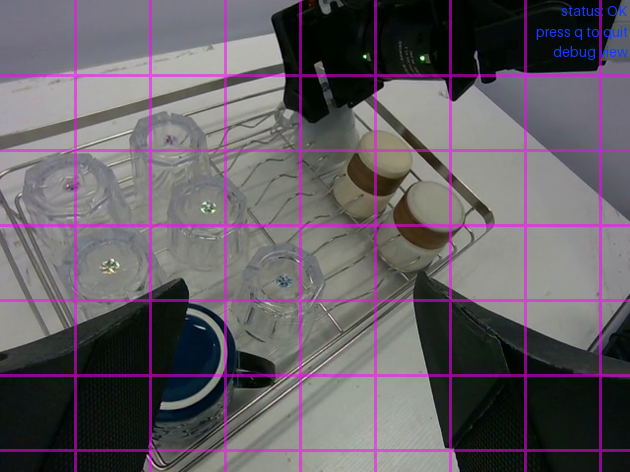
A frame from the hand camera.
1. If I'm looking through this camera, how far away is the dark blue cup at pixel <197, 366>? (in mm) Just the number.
258
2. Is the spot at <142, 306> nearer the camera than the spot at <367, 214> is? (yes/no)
yes
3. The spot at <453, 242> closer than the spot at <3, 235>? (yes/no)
no
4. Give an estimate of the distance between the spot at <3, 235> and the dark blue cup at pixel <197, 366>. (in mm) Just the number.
283
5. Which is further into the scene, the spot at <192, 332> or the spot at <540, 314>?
spot at <540, 314>
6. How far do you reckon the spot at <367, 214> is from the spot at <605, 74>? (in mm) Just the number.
523
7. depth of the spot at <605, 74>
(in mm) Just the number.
643
